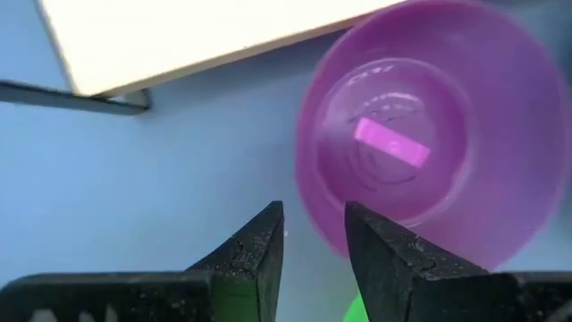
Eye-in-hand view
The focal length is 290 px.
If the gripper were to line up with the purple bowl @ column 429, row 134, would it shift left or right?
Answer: right
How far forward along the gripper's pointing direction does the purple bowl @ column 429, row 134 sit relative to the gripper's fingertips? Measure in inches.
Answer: 2.2 inches
